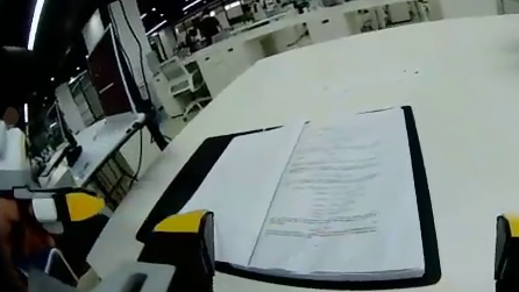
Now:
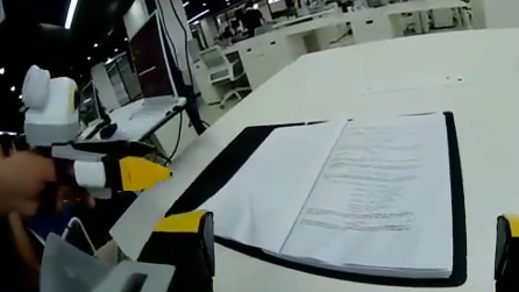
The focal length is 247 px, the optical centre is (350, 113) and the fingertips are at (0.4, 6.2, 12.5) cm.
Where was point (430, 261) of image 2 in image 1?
[400, 261]
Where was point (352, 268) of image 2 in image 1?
[321, 275]
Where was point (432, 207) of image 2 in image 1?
[396, 205]
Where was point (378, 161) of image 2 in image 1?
[338, 162]
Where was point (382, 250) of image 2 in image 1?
[349, 255]
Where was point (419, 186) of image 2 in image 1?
[382, 185]
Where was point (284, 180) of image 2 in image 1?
[246, 191]
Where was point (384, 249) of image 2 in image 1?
[352, 253]
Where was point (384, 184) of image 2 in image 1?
[346, 185]
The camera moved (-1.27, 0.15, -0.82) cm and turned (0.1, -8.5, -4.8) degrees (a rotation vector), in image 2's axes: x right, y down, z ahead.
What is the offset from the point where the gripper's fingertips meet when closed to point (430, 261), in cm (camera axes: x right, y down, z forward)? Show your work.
Same point in image 1: (400, 261)
Lens distortion: too large to triangulate
Depth by eye ~ 19.2 cm
Right of the camera ~ 7.5 cm
Down from the camera ~ 13.8 cm
Offset = (right, down, depth) - fingertips = (7.5, 13.8, 19.2) - (0.4, 6.2, 12.5) = (7.1, 7.6, 6.7) cm
Would the fingertips close on that exact spot? no
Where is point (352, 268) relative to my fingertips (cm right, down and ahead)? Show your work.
Same point in image 1: (321, 275)
Lens distortion: too large to triangulate
Depth by eye ~ 20.9 cm
Right of the camera ~ 0.1 cm
Down from the camera ~ 15.3 cm
Offset = (right, down, depth) - fingertips = (0.1, 15.3, 20.9) - (0.4, 6.2, 12.5) = (-0.3, 9.1, 8.4) cm
Would the fingertips close on that exact spot? no
